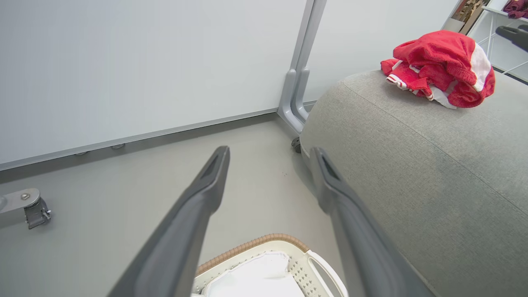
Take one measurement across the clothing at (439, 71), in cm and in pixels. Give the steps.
Physical size ≈ 13.2 cm
Edge pixels: (428, 99), (455, 32)
Size in pixels = √((455 − 428)² + (99 − 32)²) = 72 px
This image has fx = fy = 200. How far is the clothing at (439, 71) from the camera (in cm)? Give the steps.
Distance from the camera = focal length × physical size / size in pixels = 200 × 13.2 / 72 = 36.7 cm
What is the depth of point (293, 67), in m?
0.75
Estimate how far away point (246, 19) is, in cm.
54.8
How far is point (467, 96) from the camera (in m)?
0.38
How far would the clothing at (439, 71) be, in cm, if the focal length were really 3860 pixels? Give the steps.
Distance from the camera = focal length × physical size / size in pixels = 3860 × 13.2 / 72 = 707.7 cm
